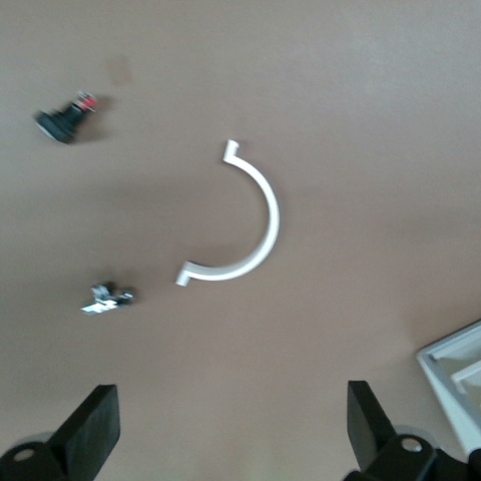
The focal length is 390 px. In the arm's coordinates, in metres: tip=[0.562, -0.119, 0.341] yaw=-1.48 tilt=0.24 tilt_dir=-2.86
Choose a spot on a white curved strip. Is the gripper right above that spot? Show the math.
White curved strip: pixel (190, 271)
Where the gripper would land: (237, 206)
Gap right in the image ≈ -0.063 m
Gap up in the image ≈ -0.078 m
Image right, in the arm's axes = (cos(yaw), sin(yaw)) = (cos(-1.48), sin(-1.48)) = (0.091, -0.996)
Image up, in the arm's axes = (-sin(yaw), cos(yaw)) = (0.996, 0.091)
Move = gap right · image right + gap up · image up = -0.063 · (0.091, -0.996) + (-0.078) · (0.996, 0.091) = (-0.083, 0.056) m
Target = tip + move = (0.562, -0.119) + (-0.083, 0.056) = (0.479, -0.063) m
Distance to move = √((-0.083)² + 0.056²) = 0.100 m
Lined up (within 0.02 m)? 0.100 ≥ 0.02, so no
